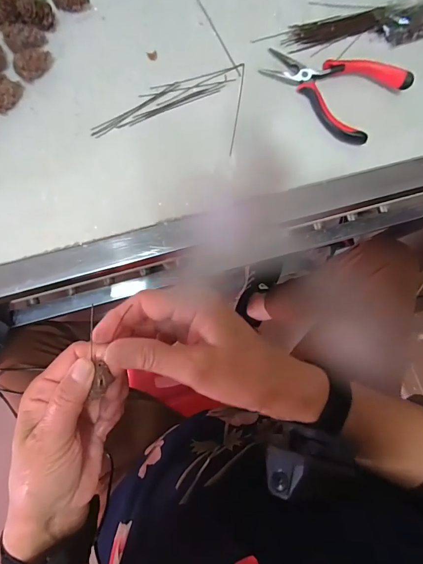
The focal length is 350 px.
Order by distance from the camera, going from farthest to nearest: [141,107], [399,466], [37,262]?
[141,107], [37,262], [399,466]

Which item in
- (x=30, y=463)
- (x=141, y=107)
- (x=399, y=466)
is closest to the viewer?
(x=30, y=463)

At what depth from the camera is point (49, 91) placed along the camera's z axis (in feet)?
1.116

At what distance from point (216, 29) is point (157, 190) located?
0.597 ft

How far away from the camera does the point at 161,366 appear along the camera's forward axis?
0.211 meters

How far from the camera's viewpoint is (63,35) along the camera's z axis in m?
0.348

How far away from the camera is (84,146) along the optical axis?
1.098 feet

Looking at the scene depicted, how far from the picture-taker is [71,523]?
0.231 metres

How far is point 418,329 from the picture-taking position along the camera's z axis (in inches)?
31.26

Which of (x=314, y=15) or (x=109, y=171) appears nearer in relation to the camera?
(x=109, y=171)

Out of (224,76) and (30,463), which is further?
(224,76)

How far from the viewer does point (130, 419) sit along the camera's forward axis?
1.549ft

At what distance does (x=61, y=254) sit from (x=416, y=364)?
0.803 m

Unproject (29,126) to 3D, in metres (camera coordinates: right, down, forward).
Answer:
(-0.176, -0.150, 0.332)

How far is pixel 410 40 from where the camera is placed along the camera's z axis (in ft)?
1.263

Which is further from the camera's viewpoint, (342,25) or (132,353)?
(342,25)

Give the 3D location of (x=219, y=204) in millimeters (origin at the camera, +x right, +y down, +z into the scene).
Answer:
(8, -77, 347)

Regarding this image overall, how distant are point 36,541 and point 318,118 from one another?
0.428m

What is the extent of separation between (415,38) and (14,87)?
0.409 metres

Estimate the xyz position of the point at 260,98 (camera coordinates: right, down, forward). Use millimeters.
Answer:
(49, -184, 358)

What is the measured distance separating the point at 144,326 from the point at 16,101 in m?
0.258

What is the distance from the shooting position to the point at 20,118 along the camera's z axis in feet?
1.091

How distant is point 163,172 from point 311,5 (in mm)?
241
